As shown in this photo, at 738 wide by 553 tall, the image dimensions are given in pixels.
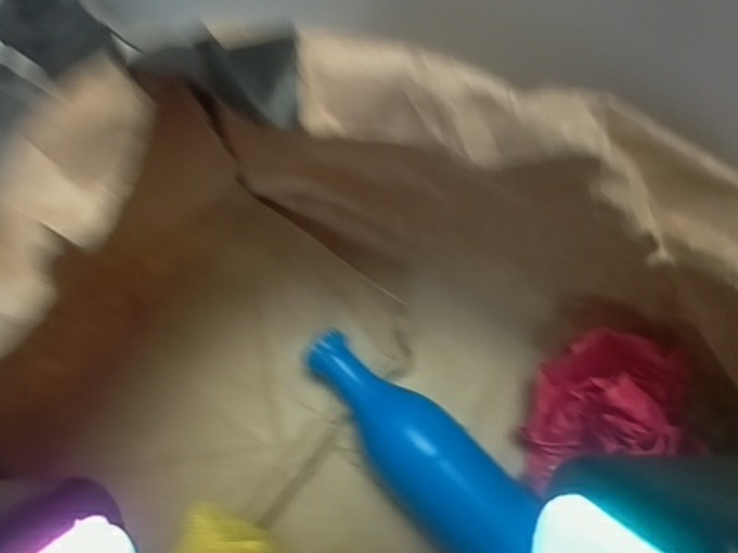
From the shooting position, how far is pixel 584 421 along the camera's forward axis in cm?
18.8

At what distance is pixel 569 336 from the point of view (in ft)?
0.68

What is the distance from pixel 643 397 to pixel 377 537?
0.10m

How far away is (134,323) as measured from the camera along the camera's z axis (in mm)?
209

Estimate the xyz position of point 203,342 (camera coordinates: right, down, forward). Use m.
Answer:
(-0.067, 0.027, 0.211)

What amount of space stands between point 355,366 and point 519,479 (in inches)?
2.82

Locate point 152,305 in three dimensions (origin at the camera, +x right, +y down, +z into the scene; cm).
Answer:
(-9.0, 1.1, 21.3)

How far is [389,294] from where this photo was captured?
0.721ft

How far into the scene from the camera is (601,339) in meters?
0.20

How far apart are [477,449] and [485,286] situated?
0.07 metres

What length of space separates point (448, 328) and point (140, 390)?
126 mm

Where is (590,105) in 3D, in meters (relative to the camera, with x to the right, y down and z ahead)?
(0.070, -0.054, 0.177)

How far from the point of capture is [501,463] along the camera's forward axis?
194 millimetres

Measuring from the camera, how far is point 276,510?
0.19m

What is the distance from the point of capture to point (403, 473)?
17.3cm

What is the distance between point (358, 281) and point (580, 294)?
84 millimetres

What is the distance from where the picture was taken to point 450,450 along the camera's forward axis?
0.17 m

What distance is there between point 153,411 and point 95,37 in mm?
228
